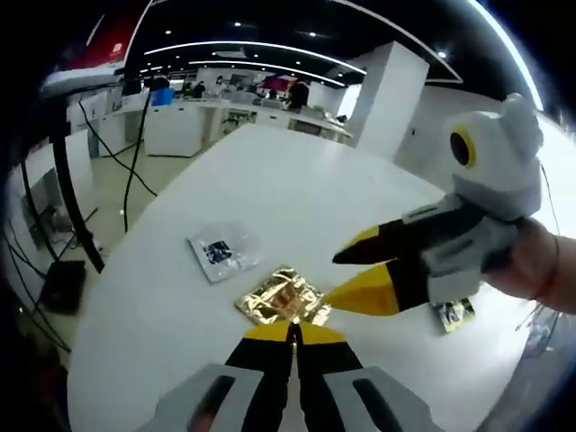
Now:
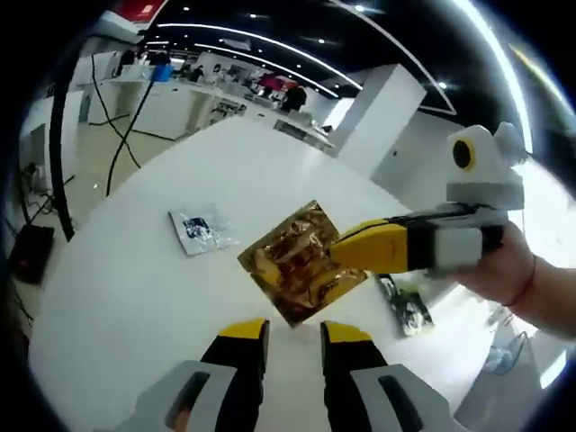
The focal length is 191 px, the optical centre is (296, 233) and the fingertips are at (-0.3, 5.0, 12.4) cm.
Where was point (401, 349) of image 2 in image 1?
[440, 345]
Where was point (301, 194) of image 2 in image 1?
[323, 192]
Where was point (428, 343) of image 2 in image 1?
[466, 335]
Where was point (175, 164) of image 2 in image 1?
[188, 187]
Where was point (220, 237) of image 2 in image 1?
[243, 257]
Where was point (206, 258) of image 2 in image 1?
[230, 283]
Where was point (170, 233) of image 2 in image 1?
[192, 261]
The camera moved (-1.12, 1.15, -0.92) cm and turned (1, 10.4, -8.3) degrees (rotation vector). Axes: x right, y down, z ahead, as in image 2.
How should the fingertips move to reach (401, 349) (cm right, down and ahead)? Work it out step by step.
In image 1: (440, 345)
Lens distortion: too large to triangulate
Depth by eye ≈ 16.9 cm
Right of the camera ≈ 12.6 cm
Down from the camera ≈ 13.8 cm
Offset = (right, down, depth) - fingertips = (12.6, 13.8, 16.9) - (-0.3, 5.0, 12.4) = (12.9, 8.8, 4.5) cm
Would the fingertips close on that exact spot? no
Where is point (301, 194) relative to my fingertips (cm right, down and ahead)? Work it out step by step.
In image 1: (323, 192)
Lens distortion: small
With the camera's turn undone = (323, 192) rotated by (-1, -10.4, 8.3) degrees = (294, 198)
Disparity in x = 294 - 301 = -7 px, too small to triangulate
Depth by eye ≈ 35.2 cm
Right of the camera = (x - centre x) * depth / focal length = (301 - 296) * 35.2 / 191 = 0.9 cm
Down from the camera = (y - centre y) * depth / focal length = (194 - 233) * 35.2 / 191 = -7.2 cm
Offset = (right, down, depth) - fingertips = (0.9, -7.2, 35.2) - (-0.3, 5.0, 12.4) = (1.2, -12.2, 22.8) cm
Would the fingertips close on that exact spot? no
